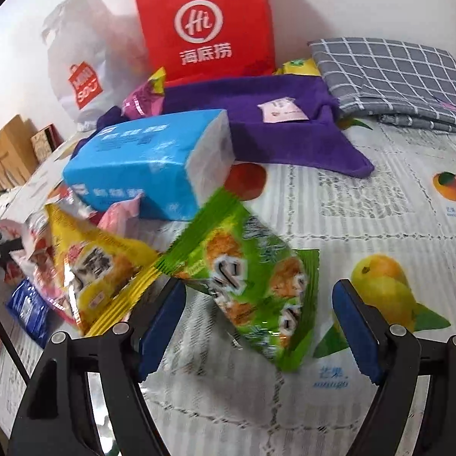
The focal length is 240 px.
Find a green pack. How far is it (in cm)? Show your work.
Location: (264, 284)
Edges: (226, 315), (285, 243)
Span in the image = sqrt((285 - 226)^2 + (315 - 243)^2) = 93 px
Real span: about 4.4 cm
Distance from the camera = focal length * real span / span in the image = 240 * 4.4 / 93 = 11.4 cm
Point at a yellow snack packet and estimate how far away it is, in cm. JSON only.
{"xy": [95, 264], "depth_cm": 10.0}
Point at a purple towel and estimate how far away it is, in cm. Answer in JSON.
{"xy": [315, 142], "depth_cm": 19.5}
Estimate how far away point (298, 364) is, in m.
0.10
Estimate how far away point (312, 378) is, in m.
0.09
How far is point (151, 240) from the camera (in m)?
0.17
